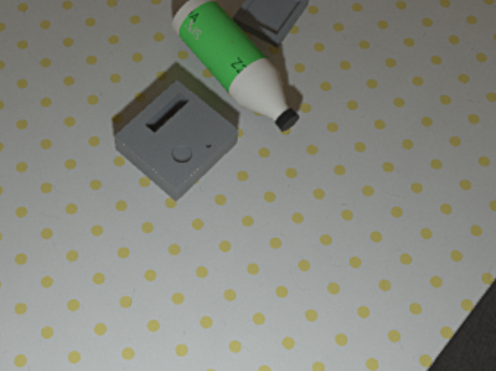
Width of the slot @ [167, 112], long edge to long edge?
Around 1.8 cm.
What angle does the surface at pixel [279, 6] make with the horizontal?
Around 0 degrees.
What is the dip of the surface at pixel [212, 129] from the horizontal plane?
Around 0 degrees.
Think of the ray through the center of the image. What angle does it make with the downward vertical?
Around 25 degrees.
